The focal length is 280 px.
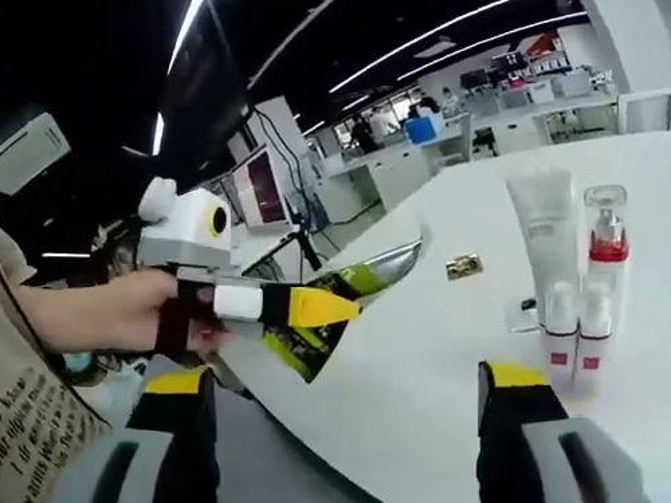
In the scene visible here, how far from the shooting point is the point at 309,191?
417.2cm

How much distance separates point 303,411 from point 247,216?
761mm

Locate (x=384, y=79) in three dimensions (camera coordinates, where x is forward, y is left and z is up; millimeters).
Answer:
(4755, -938, 3372)

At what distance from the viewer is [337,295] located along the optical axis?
19.1 cm

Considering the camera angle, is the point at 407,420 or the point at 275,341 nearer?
the point at 275,341

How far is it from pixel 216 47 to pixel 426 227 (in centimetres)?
69.1

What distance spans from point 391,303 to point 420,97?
5.461 meters

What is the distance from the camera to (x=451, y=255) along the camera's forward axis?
1.710 ft

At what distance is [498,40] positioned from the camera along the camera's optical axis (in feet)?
11.454

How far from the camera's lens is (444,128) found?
2.900 metres

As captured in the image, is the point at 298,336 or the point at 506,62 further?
the point at 506,62

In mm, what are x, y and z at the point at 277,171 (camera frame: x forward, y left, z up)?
(721, 156, 213)

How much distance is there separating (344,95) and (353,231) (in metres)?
3.101

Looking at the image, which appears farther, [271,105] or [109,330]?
[271,105]

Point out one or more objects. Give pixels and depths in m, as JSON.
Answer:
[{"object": "sachet", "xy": [349, 291], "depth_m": 0.202}]

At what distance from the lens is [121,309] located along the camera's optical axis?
183mm

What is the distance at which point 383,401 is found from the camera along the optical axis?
295 mm

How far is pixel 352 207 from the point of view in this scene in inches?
158.00
